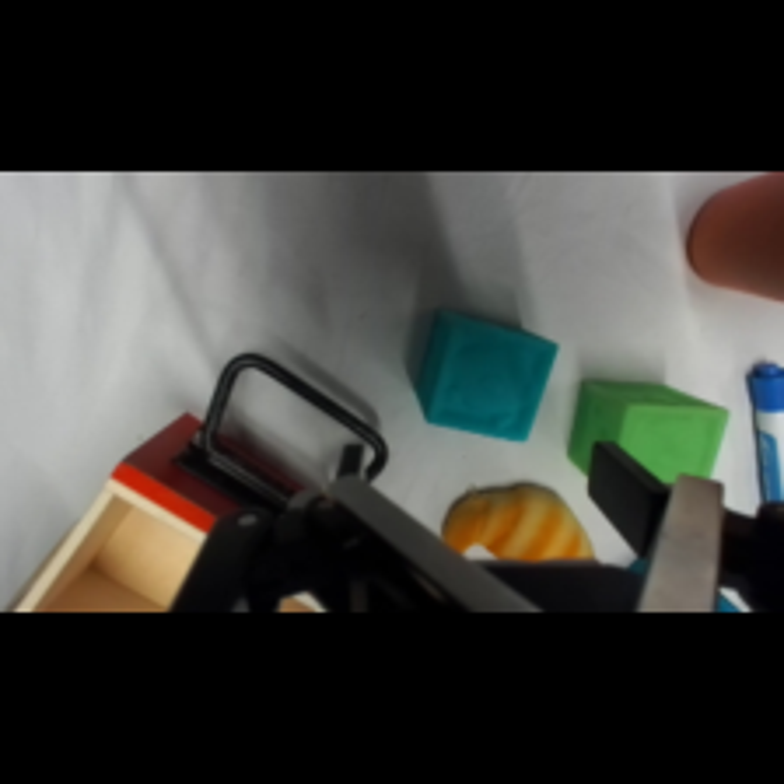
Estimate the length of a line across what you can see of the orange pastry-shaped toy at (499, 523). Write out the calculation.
Real size ≈ 8.9 cm
Edge pixels: (442, 523), (579, 523)
Size in pixels = 579 - 442 = 137 px
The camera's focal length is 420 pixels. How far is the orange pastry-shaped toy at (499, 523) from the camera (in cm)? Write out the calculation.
Distance = focal length · real size / size in pixels = 420 · 8.9 / 137 = 27.3 cm
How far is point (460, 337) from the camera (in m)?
0.211
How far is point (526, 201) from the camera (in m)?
0.244
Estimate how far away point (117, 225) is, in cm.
23.3
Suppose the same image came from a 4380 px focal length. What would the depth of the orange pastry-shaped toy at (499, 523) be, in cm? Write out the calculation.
Distance = focal length · real size / size in pixels = 4380 · 8.9 / 137 = 284.5 cm
